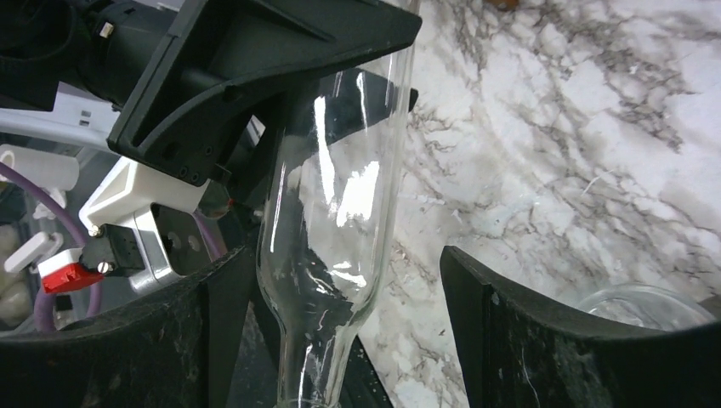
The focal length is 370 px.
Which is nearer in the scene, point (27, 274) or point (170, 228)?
point (170, 228)

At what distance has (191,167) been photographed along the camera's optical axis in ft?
0.560

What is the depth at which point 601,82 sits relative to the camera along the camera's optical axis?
1.214 ft

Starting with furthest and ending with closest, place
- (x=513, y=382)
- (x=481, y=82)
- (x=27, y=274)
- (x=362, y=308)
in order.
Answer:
(x=27, y=274) > (x=481, y=82) > (x=362, y=308) > (x=513, y=382)

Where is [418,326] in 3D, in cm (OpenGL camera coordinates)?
(6.3, -13.5, -41.4)

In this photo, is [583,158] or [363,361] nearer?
[583,158]

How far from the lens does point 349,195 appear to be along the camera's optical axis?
149 mm

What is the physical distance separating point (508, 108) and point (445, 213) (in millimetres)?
135

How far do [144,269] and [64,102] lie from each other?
32.6 centimetres

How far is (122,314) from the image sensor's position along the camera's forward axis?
0.267 ft

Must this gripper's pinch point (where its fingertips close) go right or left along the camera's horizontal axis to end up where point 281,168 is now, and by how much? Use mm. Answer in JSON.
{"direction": "left", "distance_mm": 29}

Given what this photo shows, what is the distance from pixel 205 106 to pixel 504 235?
0.333 metres

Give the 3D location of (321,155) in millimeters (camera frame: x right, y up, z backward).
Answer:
(-17, 21, -152)

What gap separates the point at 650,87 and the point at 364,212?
36.2 centimetres

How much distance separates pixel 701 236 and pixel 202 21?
413mm

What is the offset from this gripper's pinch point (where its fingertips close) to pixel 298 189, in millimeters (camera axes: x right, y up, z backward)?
(-21, 26, -2)

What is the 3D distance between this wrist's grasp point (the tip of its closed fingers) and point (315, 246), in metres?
0.014

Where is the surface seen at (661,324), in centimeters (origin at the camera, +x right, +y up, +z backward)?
(26.1, -10.3, -31.9)

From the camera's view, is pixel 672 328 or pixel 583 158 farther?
pixel 583 158

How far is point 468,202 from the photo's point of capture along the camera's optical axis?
1.341 ft

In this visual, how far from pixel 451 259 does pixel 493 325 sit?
42 millimetres

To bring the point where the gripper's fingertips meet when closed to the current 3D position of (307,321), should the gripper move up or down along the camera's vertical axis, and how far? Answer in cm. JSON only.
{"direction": "down", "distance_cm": 2.7}

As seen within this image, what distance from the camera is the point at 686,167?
0.331 meters

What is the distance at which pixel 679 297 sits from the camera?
320mm

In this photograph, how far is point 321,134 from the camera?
0.501 ft

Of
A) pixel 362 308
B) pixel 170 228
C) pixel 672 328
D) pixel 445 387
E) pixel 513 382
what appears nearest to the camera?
pixel 513 382

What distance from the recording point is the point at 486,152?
0.409 metres
